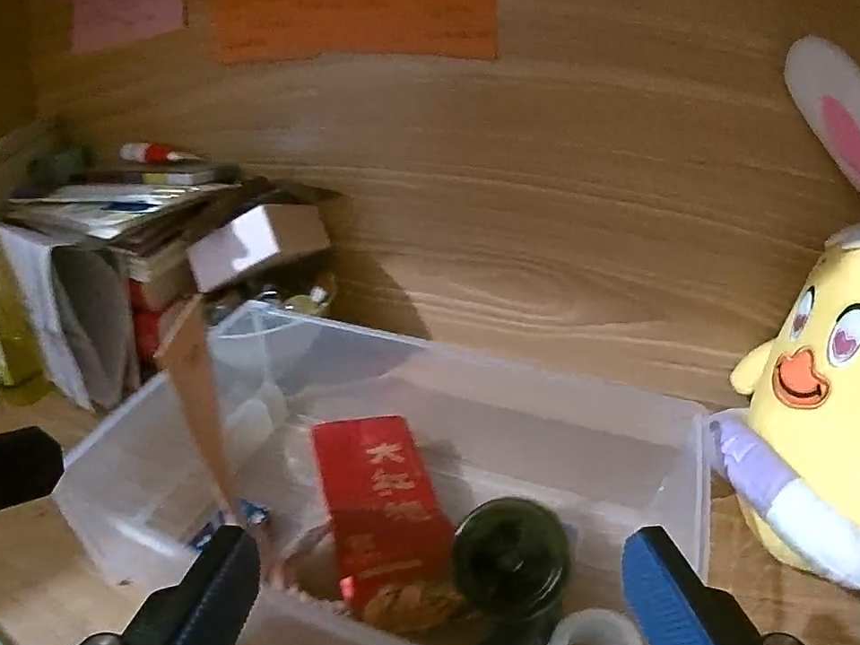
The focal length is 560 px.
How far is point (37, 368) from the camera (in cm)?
36.3
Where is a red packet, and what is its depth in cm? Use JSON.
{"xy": [390, 527], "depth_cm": 24.4}
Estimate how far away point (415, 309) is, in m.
0.403
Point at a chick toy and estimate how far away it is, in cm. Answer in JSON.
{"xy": [858, 459], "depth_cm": 18.3}
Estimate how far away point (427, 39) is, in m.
0.289
